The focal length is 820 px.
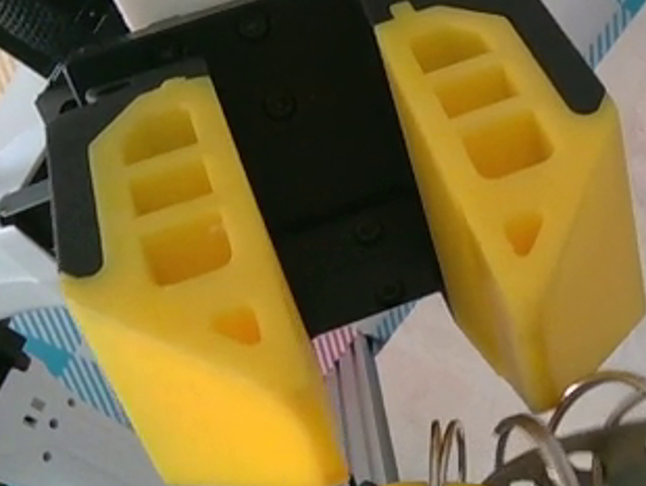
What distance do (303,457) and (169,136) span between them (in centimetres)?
5.7

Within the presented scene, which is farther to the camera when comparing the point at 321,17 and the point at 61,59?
the point at 61,59

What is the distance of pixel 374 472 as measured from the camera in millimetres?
730

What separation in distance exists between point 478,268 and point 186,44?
0.238ft

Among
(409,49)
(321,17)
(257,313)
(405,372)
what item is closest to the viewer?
(257,313)

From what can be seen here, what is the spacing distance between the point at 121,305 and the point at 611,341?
60mm

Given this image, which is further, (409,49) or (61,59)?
(61,59)

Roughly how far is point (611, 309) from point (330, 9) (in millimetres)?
75

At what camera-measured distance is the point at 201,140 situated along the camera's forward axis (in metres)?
0.12

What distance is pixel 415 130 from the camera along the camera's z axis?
11.3cm

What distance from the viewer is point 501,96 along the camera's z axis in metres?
0.11

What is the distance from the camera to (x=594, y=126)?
0.333 ft

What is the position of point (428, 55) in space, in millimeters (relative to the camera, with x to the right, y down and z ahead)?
(16, -29, 123)

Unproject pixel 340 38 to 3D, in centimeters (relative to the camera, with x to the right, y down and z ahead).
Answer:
(0.3, -3.7, 14.6)

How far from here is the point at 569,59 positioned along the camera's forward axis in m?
0.11

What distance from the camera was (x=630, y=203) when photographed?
10.2 cm

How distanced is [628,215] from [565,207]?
13 mm

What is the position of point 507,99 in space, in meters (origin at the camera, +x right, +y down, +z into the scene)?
(0.026, -0.021, 0.114)

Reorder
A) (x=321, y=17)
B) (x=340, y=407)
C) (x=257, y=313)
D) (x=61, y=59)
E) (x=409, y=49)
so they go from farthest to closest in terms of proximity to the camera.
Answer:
1. (x=340, y=407)
2. (x=61, y=59)
3. (x=321, y=17)
4. (x=409, y=49)
5. (x=257, y=313)

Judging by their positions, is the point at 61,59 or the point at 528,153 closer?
the point at 528,153

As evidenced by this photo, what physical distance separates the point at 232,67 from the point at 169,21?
0.01 metres

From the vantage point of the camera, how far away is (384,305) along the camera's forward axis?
0.17 m

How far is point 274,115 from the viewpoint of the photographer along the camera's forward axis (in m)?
0.15
